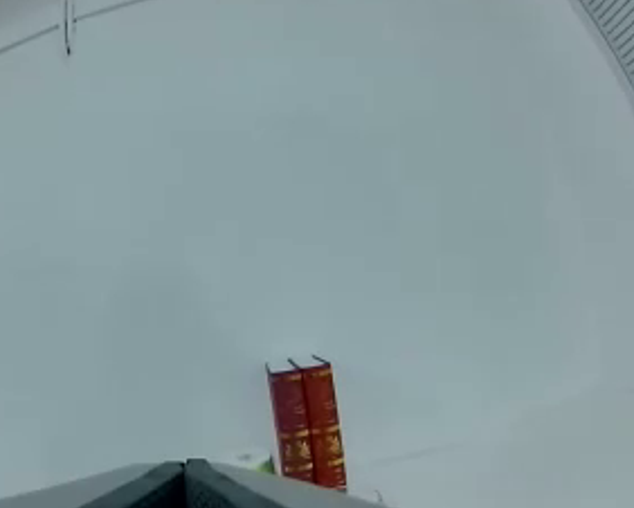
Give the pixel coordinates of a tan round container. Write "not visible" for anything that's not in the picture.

not visible

Give a pixel on any books, and its distance along the optical axis in cm. Write "not visible" for anything that's not in the picture.

(x=306, y=421), 53.1 centimetres

